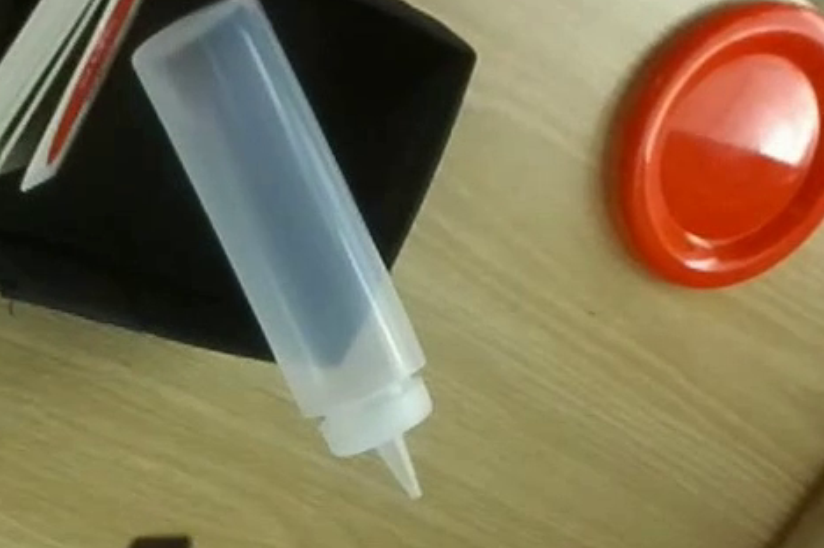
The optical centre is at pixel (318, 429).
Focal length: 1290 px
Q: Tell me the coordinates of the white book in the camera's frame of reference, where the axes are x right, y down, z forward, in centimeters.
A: -7.2, -11.4, 37.5
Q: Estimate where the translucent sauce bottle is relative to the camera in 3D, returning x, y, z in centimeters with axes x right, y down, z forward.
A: -0.2, -7.5, 44.6
